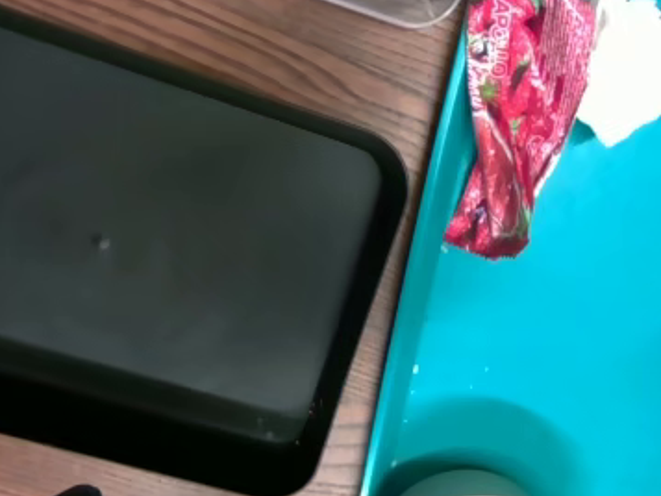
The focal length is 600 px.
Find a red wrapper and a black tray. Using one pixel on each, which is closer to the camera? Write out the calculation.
Red wrapper: at (532, 19), depth ≈ 25.6 cm
Black tray: at (99, 228), depth ≈ 29.5 cm
Compare the depths: 25.6 < 29.5
Answer: red wrapper
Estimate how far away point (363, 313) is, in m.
0.310
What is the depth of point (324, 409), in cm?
32.8
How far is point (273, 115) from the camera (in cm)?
28.4
